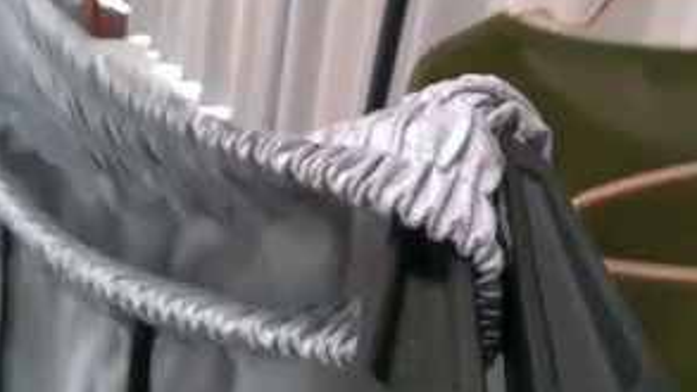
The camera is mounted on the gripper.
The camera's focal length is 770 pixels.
By my estimate, the spot at pixel (x=686, y=91) is 43.5 cm from the camera.
The camera's distance to the spot at pixel (x=479, y=10) is greater than its distance to the spot at pixel (x=643, y=250) by 104.3 cm.
The distance between the camera and the spot at pixel (x=679, y=86) comes out to 43.5 cm.
Measured from the camera, the farther of the spot at pixel (x=277, y=77) and the spot at pixel (x=667, y=136) is the spot at pixel (x=277, y=77).
From where the picture was taken, the spot at pixel (x=343, y=51) is about 190.3 cm away.
Measured in 3D, the distance from the spot at pixel (x=479, y=10) to the spot at pixel (x=686, y=91) is 112.7 cm.
